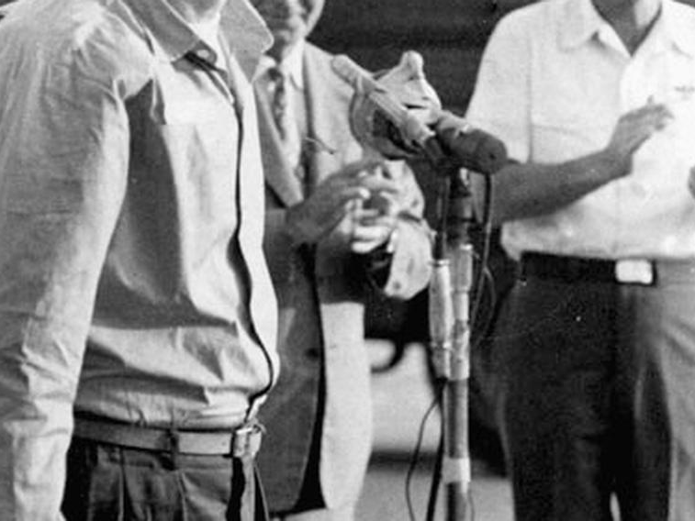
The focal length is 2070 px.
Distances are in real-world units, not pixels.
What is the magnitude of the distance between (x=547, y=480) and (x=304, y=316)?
0.56 meters

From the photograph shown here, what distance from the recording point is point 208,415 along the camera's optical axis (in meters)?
2.18

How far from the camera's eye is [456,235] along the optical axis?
9.71 ft

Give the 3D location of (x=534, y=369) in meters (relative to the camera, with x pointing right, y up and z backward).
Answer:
(0.33, -0.19, -3.65)

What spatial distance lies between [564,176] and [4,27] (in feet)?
5.70

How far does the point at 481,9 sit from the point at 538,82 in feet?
4.25

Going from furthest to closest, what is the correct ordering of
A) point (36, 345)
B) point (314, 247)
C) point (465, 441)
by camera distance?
point (314, 247) > point (465, 441) > point (36, 345)

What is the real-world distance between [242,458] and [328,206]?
3.73 ft

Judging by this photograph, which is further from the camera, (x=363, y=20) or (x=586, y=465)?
(x=363, y=20)

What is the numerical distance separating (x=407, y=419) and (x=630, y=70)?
3064mm

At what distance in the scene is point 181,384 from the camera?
2.14m

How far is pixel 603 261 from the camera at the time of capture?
357 cm

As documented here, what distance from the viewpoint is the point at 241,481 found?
2.26 m

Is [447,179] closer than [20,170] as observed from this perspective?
No

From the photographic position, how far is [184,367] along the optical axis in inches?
83.8

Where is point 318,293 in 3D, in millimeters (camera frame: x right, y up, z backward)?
(-49, -54, -3418)

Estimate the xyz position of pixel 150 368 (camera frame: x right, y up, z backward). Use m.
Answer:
(-0.20, -0.11, -2.10)

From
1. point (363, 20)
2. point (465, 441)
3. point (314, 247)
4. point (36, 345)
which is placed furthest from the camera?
point (363, 20)

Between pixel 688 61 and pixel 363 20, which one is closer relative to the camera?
pixel 688 61

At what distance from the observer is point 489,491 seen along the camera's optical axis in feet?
18.7

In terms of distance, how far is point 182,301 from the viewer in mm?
2101

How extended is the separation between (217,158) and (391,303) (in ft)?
8.22

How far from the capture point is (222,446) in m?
2.22
